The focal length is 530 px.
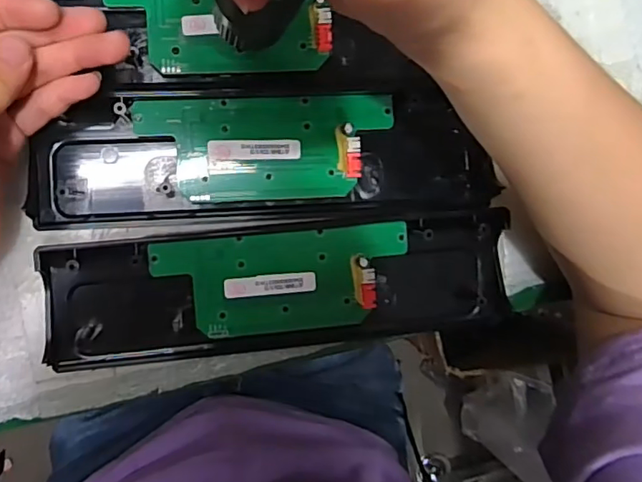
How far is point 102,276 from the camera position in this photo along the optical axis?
271 mm

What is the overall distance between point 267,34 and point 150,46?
0.083 metres

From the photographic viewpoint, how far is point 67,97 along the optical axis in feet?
0.732

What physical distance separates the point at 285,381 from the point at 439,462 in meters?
0.867

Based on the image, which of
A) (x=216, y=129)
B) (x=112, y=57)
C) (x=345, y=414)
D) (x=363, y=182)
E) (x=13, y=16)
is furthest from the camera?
(x=345, y=414)

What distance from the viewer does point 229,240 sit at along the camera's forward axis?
277 mm

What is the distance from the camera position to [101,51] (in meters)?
0.214

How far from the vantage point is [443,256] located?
32.0 cm

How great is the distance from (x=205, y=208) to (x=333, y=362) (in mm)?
251

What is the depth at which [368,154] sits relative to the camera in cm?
29.7

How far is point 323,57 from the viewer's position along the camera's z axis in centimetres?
27.9

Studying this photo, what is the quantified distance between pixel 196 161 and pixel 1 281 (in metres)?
0.120

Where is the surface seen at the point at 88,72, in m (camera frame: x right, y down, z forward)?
(-0.105, -0.076, 0.222)

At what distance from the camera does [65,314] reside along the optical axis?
266 mm

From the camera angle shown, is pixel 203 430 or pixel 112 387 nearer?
pixel 112 387

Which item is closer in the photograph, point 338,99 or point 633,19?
point 338,99

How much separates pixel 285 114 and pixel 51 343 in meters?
0.170

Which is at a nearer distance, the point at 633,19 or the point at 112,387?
the point at 112,387

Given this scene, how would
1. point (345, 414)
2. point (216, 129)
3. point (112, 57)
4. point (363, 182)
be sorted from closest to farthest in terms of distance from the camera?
1. point (112, 57)
2. point (216, 129)
3. point (363, 182)
4. point (345, 414)

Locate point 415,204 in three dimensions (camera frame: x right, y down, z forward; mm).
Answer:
(52, -22, 310)

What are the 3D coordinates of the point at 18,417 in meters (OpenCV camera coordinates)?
(-0.163, 0.094, 0.274)

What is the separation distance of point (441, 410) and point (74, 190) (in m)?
1.074

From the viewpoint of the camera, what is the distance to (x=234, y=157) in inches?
10.75
